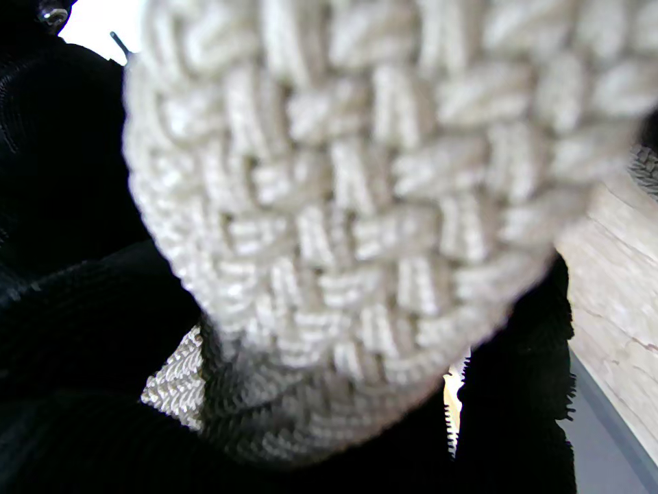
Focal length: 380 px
How much distance lies between the surface at <624, 207> and the surface at <9, 97>, point to point? I need it in centimetres. 28.7cm
Is the surface at <587, 339> more remote from the camera than the surface at <521, 145>? yes
How far away from the viewer does the surface at <624, 207> sit? I need it in centimetres. 21.7cm
